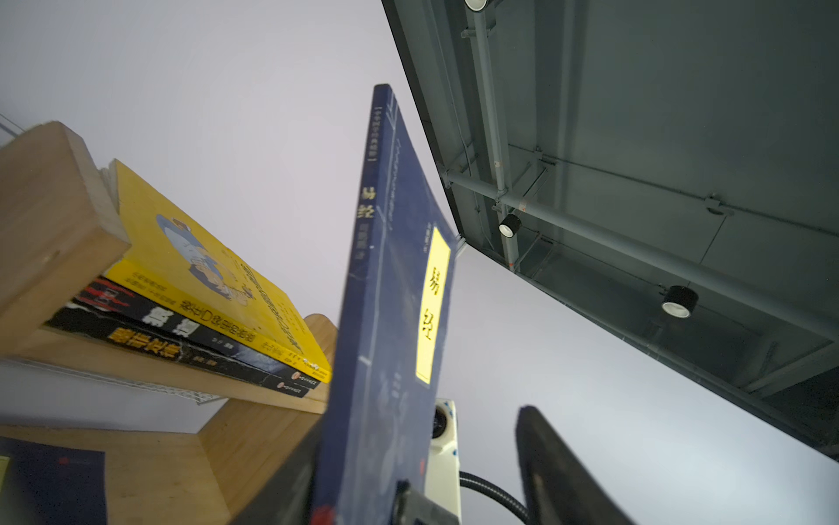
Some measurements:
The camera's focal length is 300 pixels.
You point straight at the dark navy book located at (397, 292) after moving 0.7cm left and 3.6cm up.
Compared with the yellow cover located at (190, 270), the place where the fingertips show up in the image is lower.
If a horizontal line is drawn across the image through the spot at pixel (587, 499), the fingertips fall above it.
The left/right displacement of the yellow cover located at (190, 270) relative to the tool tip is 16.0cm left.
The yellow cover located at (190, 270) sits 20.4cm from the camera.
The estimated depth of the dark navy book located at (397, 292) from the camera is 9.5cm.
